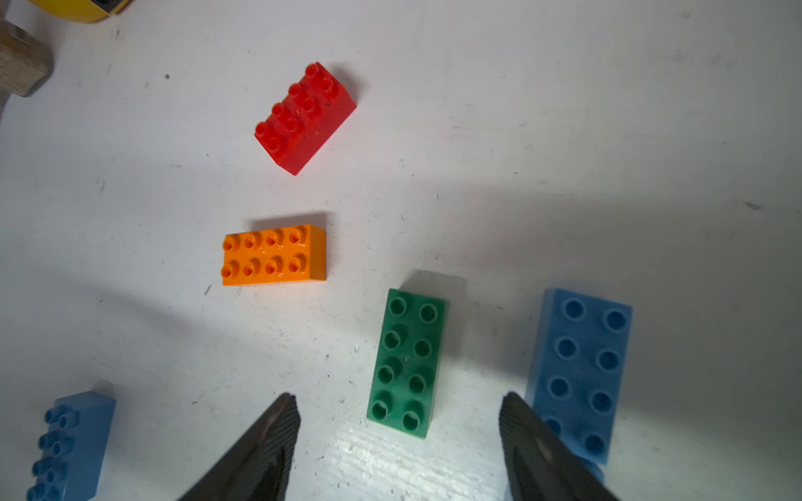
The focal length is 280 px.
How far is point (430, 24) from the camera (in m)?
0.190
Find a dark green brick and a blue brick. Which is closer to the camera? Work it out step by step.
Dark green brick: pixel (407, 362), depth ≈ 14.5 cm
Blue brick: pixel (581, 372), depth ≈ 12.4 cm
Depths: 12.4 < 14.5
Answer: blue brick
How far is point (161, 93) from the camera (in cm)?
25.1
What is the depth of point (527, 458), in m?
0.076
